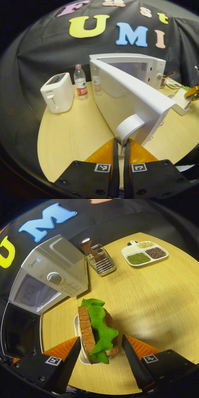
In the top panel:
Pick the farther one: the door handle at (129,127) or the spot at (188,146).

the spot at (188,146)

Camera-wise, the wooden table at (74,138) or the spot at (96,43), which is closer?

the wooden table at (74,138)

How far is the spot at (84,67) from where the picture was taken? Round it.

69 centimeters

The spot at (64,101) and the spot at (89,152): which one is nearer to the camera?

the spot at (89,152)

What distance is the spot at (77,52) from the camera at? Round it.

60 centimeters

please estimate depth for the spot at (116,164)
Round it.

7 centimeters

